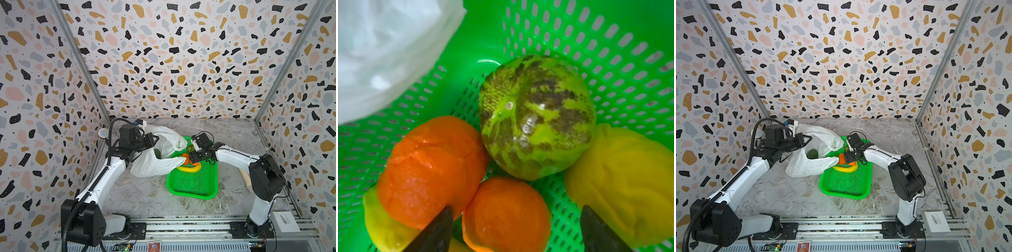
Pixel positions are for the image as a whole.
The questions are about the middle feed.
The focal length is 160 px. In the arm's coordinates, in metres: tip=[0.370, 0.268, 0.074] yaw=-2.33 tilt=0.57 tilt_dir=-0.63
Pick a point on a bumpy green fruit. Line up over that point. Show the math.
Bumpy green fruit: at (537, 114)
Spot straight below the gripper: (515, 212)
Offset right in the picture ≈ 0.013 m
Offset up in the picture ≈ 0.052 m
Picture right, in the arm's axes = (cos(yaw), sin(yaw)) = (cos(-2.33), sin(-2.33)) = (-0.688, -0.725)
Picture up, in the arm's axes = (-sin(yaw), cos(yaw)) = (0.725, -0.688)
Move = offset right × picture right + offset up × picture up = 0.013 × (-0.688, -0.725) + 0.052 × (0.725, -0.688) = (0.029, -0.045) m
Target = tip + move = (0.370, 0.268) + (0.029, -0.045) = (0.399, 0.223) m
Distance to move = √(0.029² + (-0.045)²) = 0.054 m
Already lined up (within 0.02 m)? 0.054 ≥ 0.02, so no
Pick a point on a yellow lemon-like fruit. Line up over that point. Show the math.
Yellow lemon-like fruit: at (632, 190)
Spot straight below the gripper: (515, 212)
Offset right in the picture ≈ 0.062 m
Offset up in the picture ≈ 0.016 m
Picture right, in the arm's axes = (cos(yaw), sin(yaw)) = (cos(-2.33), sin(-2.33)) = (-0.688, -0.725)
Picture up, in the arm's axes = (-sin(yaw), cos(yaw)) = (0.725, -0.688)
Move = offset right × picture right + offset up × picture up = 0.062 × (-0.688, -0.725) + 0.016 × (0.725, -0.688) = (-0.031, -0.056) m
Target = tip + move = (0.370, 0.268) + (-0.031, -0.056) = (0.339, 0.212) m
Distance to move = √((-0.031)² + (-0.056)²) = 0.064 m
Already lined up (within 0.02 m)? 0.064 ≥ 0.02, so no
